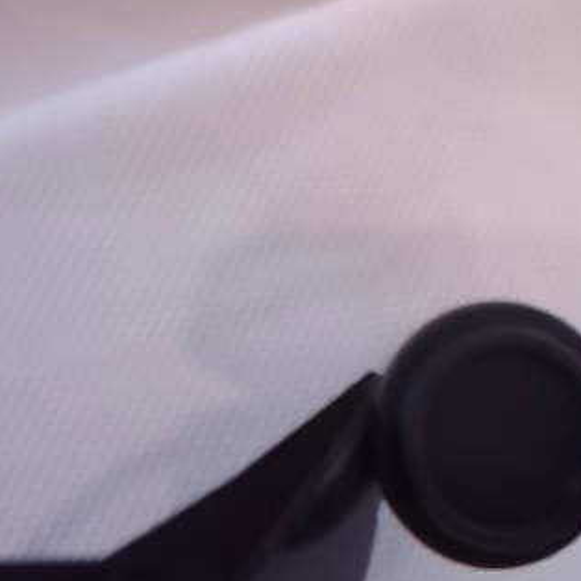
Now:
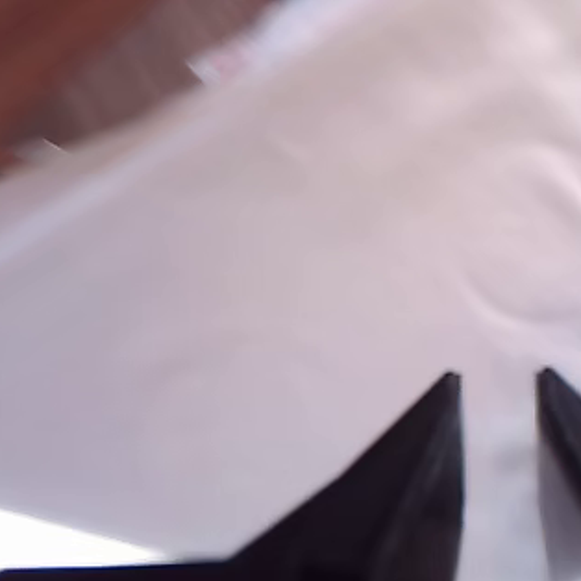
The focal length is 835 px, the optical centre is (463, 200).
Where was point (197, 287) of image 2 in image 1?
[455, 289]
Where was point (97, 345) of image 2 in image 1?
[288, 353]
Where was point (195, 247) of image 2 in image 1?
[464, 225]
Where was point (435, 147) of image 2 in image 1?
out of view
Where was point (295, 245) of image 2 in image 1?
out of view
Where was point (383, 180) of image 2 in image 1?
out of view
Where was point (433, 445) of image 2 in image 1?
on the gripper
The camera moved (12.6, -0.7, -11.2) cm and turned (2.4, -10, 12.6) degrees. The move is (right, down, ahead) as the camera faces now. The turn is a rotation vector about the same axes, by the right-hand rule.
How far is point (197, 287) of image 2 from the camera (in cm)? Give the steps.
In image 1: (455, 289)
Lens distortion: small
With the camera's turn undone = (455, 289) rotated by (-2.4, 10, -12.6) degrees = (625, 309)
Disparity in x = 625 - 197 = 428 px
Pixels from centre = 625 - 463 = 162 px
Depth = (focal length * move right - pixels from centre * move ahead) / disparity = (835 * 12.6 - 162 * (-11.2)) / 428 = (10521 - (-1814.4)) / 428 = 12335.4 / 428 = 28.8 cm
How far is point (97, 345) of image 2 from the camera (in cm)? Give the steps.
In image 1: (288, 353)
Lens distortion: small
With the camera's turn undone = (288, 353) rotated by (-2.4, 10, -12.6) degrees = (475, 405)
Disparity in x = 475 - 97 = 378 px
Pixels from centre = 475 - 463 = 12 px
Depth = (focal length * move right - pixels from centre * move ahead) / disparity = (835 * 12.6 - 12 * (-11.2)) / 378 = (10521 - (-134.4)) / 378 = 10655.4 / 378 = 28.2 cm
